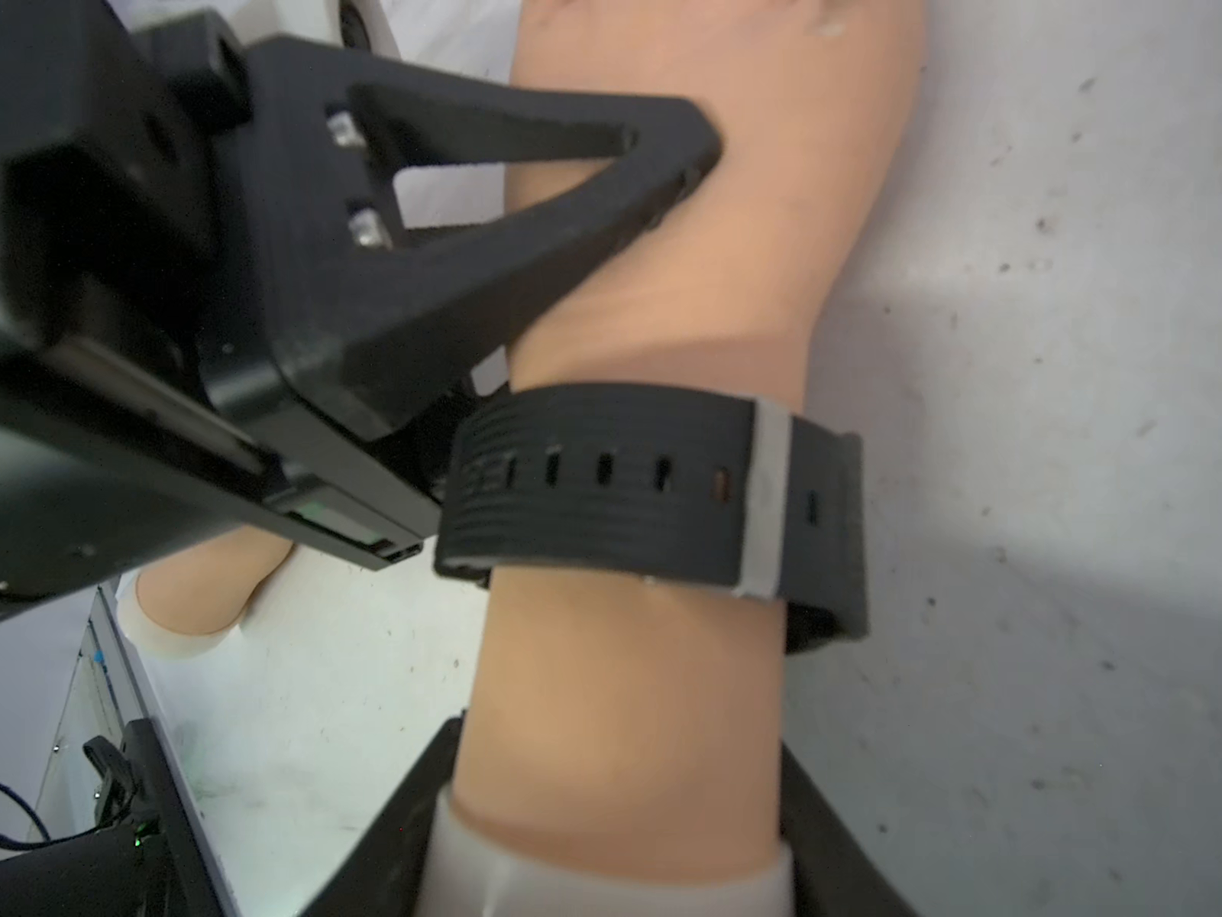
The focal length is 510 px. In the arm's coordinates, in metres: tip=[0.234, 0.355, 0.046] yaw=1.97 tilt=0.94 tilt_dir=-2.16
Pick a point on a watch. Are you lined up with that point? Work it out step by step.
Watch: at (651, 485)
Going straight down, the gripper lands at: (680, 716)
Error right in the picture ≈ 0.031 m (as if seen from straight overhead; perspective puts the point's pixel left of the landing spot)
Error up in the picture ≈ 0.036 m
Picture right, in the arm's axes = (cos(yaw), sin(yaw)) = (cos(1.97), sin(1.97)) = (-0.389, 0.921)
Picture up, in the arm's axes = (-sin(yaw), cos(yaw)) = (-0.921, -0.389)
Move = error right × picture right + error up × picture up = 0.031 × (-0.389, 0.921) + 0.036 × (-0.921, -0.389) = (-0.045, 0.015) m
Goal = tip + move = (0.234, 0.355) + (-0.045, 0.015) = (0.189, 0.370) m
Distance to move = √((-0.045)² + 0.015²) = 0.047 m
Lined up (within 0.02 m)? 0.047 ≥ 0.02, so no
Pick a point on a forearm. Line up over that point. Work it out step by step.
Forearm: at (627, 675)
Going straight down, the gripper lands at: (680, 716)
Error right in the picture ≈ 0.025 m (as if seen from straight overhead; perspective puts the point's pixel left of the landing spot)
Error up in the picture ≈ 0.015 m
Picture right, in the arm's axes = (cos(yaw), sin(yaw)) = (cos(1.97), sin(1.97)) = (-0.389, 0.921)
Picture up, in the arm's axes = (-sin(yaw), cos(yaw)) = (-0.921, -0.389)
Move = error right × picture right + error up × picture up = 0.025 × (-0.389, 0.921) + 0.015 × (-0.921, -0.389) = (-0.024, 0.017) m
Goal = tip + move = (0.234, 0.355) + (-0.024, 0.017) = (0.210, 0.372) m
Distance to move = √((-0.024)² + 0.017²) = 0.029 m
Already lined up (within 0.02 m)? 0.029 ≥ 0.02, so no
